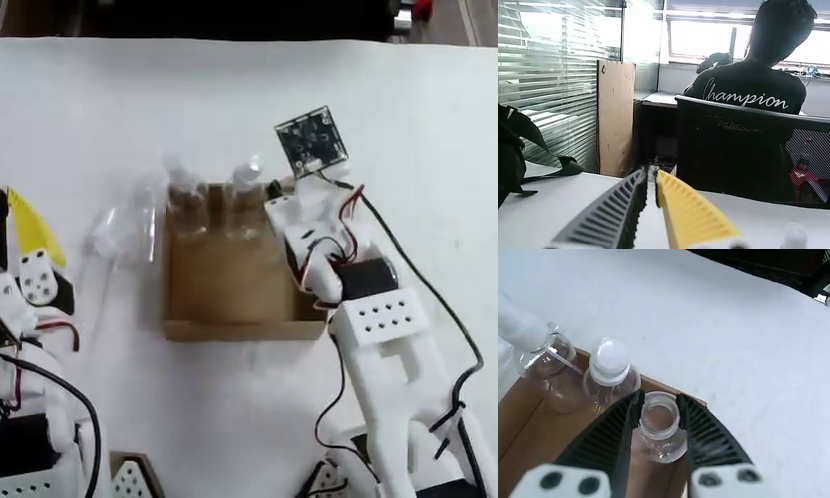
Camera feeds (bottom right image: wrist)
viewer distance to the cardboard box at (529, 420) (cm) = 23.6
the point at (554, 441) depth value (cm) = 23.2
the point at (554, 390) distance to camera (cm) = 19.7
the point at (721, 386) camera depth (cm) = 28.1
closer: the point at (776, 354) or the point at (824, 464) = point at (824, 464)
